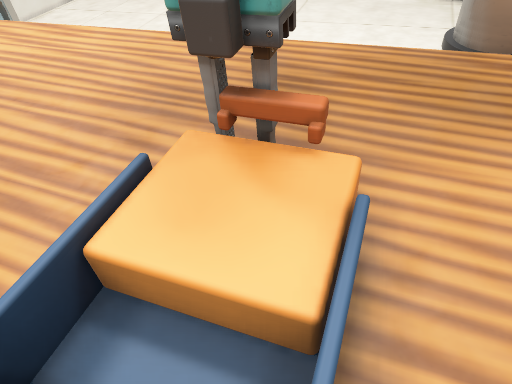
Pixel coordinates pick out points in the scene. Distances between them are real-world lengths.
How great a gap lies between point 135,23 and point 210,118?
3282 mm

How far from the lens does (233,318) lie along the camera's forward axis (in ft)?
0.628

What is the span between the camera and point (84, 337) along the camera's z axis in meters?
0.211

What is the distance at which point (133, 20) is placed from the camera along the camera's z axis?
124.97 inches

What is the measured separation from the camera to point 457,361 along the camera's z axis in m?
0.191

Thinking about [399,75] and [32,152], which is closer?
[32,152]

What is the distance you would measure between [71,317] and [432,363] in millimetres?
204

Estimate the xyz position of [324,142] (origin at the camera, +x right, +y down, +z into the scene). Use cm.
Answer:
(6.5, -4.7, 34.2)

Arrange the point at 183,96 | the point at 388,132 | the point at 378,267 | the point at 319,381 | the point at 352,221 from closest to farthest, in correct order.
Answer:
the point at 319,381 → the point at 352,221 → the point at 378,267 → the point at 388,132 → the point at 183,96

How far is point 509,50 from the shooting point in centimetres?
50.3

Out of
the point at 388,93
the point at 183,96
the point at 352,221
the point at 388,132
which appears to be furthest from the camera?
the point at 183,96

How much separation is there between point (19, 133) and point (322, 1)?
3363 mm

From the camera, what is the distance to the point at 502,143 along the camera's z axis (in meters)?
0.323

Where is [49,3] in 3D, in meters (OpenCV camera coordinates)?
(-2.037, -1.859, 3.566)

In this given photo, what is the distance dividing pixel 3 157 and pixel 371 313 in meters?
0.367

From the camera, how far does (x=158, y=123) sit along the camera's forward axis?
0.388 m

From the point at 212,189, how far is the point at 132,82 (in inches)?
11.85

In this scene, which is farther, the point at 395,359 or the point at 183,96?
the point at 183,96

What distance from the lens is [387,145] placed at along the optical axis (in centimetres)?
33.2

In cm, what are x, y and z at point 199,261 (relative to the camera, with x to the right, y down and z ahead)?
(-3.0, 3.7, 19.2)

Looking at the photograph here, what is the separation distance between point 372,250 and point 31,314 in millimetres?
206

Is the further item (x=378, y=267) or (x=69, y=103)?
(x=69, y=103)

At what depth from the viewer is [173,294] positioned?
0.198 metres
